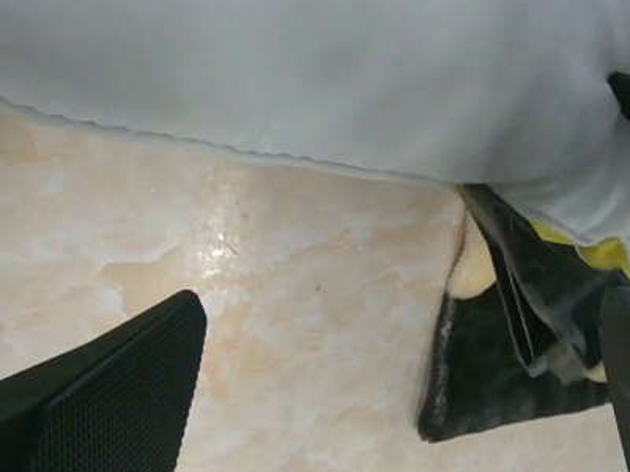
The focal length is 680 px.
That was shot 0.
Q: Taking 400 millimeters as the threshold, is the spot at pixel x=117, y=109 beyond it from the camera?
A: nope
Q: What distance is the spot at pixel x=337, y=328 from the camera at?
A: 309 millimeters
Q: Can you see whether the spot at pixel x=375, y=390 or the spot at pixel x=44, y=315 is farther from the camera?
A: the spot at pixel x=375, y=390
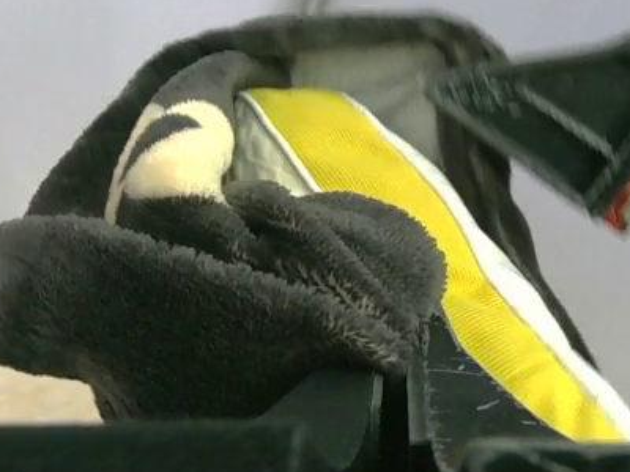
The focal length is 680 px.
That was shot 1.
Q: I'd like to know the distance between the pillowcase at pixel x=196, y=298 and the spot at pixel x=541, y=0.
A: 709 millimeters
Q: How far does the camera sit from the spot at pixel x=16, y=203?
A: 737 millimeters
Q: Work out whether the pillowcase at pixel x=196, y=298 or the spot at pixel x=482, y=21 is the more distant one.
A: the spot at pixel x=482, y=21
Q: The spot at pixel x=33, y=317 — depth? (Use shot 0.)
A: 244 millimeters
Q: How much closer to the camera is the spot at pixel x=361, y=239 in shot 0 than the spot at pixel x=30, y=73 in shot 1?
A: 342 millimeters
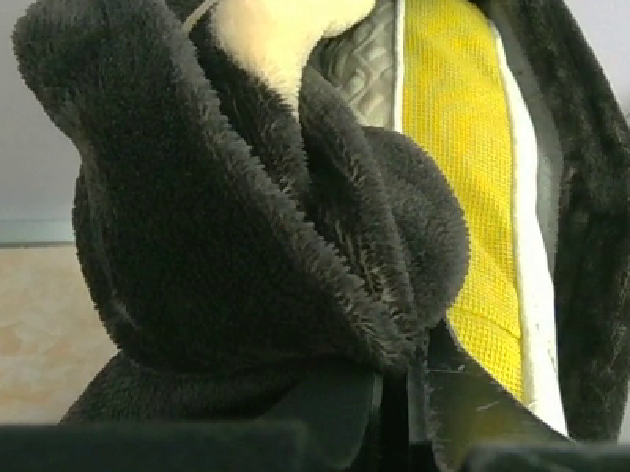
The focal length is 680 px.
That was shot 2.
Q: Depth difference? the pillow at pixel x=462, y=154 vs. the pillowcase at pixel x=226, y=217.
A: 87 millimeters
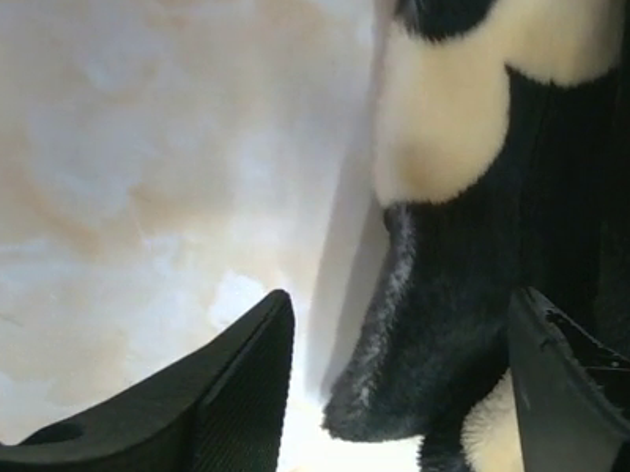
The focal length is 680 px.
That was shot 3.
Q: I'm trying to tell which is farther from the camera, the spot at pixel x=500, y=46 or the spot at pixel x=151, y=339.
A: the spot at pixel x=151, y=339
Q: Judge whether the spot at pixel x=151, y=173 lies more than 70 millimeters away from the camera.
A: yep
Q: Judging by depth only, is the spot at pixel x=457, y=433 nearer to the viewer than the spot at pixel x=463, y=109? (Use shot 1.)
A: yep
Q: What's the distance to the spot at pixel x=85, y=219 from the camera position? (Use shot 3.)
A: 165 millimeters
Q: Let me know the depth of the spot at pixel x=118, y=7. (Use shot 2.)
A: 115 millimeters
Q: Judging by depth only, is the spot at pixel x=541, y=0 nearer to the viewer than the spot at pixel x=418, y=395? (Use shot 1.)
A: nope
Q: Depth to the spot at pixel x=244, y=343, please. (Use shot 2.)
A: 112 millimeters
